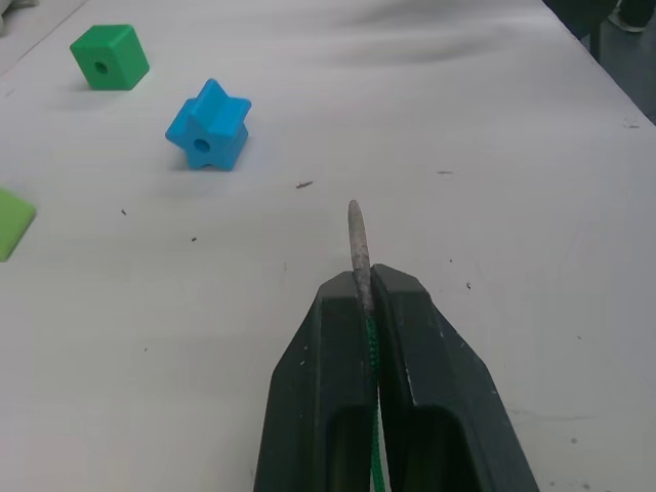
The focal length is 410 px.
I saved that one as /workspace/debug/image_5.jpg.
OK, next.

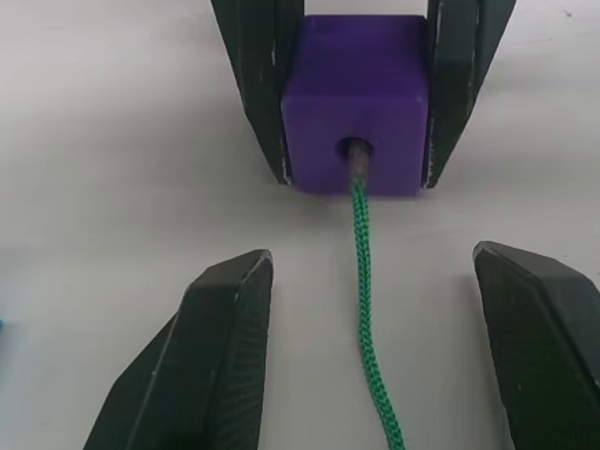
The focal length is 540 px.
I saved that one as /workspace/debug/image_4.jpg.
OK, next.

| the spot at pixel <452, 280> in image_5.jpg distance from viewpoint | 13.6cm. |
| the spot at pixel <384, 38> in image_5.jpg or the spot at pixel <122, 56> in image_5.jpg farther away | The spot at pixel <384, 38> in image_5.jpg. |
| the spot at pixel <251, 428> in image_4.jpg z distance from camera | 7.7cm. |
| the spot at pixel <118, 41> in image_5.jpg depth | 22.8cm. |
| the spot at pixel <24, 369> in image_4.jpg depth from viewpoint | 10.8cm. |
